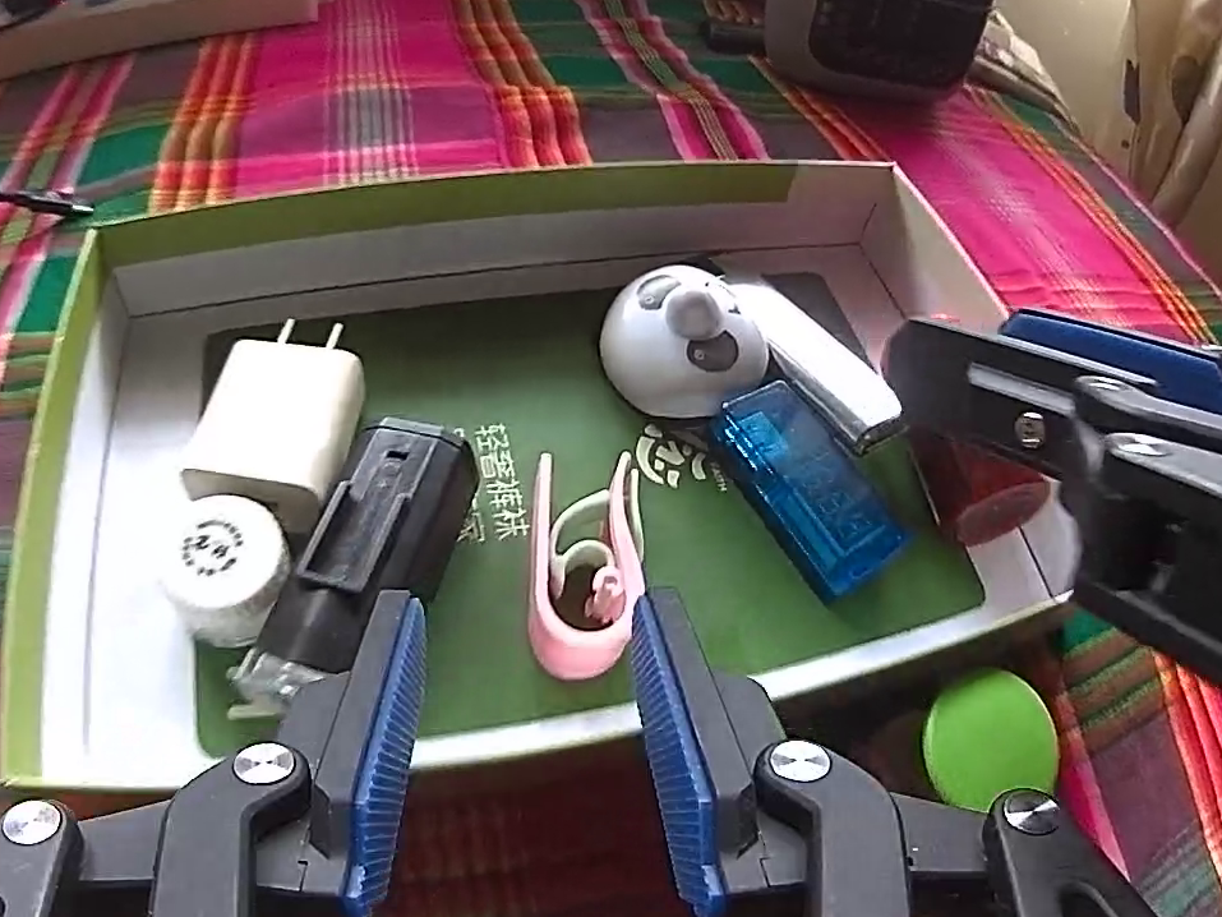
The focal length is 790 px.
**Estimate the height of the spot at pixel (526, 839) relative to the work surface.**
Approx. 0.000 meters.

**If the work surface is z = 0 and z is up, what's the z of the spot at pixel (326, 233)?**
Approx. 0.024 meters.

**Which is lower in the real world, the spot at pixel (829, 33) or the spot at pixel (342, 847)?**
The spot at pixel (829, 33).

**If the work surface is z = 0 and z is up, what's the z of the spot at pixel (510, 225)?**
Approx. 0.022 meters.

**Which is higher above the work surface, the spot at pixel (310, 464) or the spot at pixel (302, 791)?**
The spot at pixel (302, 791).

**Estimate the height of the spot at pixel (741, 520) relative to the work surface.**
Approx. 0.000 meters.

